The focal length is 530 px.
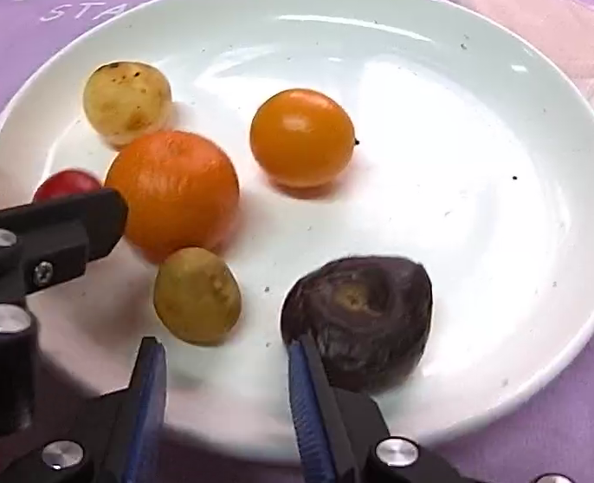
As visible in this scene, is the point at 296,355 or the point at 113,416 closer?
the point at 113,416

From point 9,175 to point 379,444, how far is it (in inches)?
6.78

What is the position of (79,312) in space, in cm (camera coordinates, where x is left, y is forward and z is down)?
(7.0, 16.1, 2.4)

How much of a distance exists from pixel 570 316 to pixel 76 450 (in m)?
0.137

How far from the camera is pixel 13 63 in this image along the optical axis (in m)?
0.272

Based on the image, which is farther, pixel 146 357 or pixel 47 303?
pixel 47 303

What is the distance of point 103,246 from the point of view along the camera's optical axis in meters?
0.128

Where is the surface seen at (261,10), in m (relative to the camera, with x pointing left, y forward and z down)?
(0.017, 0.268, -0.124)

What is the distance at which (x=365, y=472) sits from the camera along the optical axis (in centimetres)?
7.8

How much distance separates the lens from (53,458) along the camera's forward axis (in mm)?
72

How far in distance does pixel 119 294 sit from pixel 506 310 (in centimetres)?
13.1

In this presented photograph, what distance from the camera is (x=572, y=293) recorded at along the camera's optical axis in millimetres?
155

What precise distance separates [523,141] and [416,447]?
17.9 cm

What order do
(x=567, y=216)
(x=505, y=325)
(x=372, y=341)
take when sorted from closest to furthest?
(x=372, y=341), (x=505, y=325), (x=567, y=216)

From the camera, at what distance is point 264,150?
0.192 m

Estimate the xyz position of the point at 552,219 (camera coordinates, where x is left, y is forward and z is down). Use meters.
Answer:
(-0.100, 0.192, -0.007)

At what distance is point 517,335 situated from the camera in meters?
0.155

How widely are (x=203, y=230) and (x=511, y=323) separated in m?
0.105

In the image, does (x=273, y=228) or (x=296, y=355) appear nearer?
(x=296, y=355)

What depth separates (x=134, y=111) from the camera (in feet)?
0.664

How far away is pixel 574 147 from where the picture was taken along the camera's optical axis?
19.9 centimetres

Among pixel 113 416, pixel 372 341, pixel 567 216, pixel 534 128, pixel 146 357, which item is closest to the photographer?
pixel 113 416

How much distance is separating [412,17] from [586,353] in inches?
7.36
